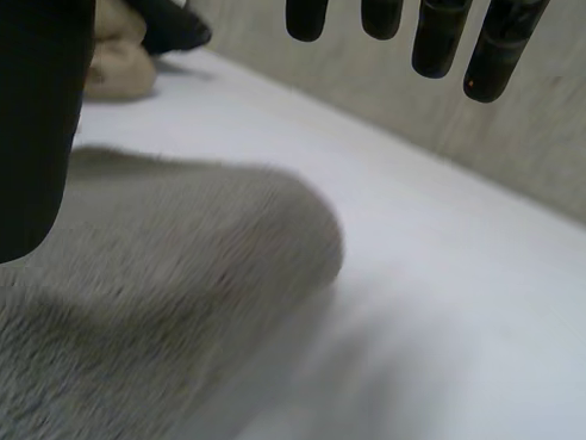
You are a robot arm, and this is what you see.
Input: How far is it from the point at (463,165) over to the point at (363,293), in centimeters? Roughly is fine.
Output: 42 centimeters
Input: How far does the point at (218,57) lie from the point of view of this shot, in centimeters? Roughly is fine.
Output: 87 centimeters
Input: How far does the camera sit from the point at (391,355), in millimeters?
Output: 263 millimeters
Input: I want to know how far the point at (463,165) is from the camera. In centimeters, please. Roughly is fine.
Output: 66 centimeters
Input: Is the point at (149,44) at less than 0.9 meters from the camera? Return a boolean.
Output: true
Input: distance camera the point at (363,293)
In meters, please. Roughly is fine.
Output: 0.31 meters
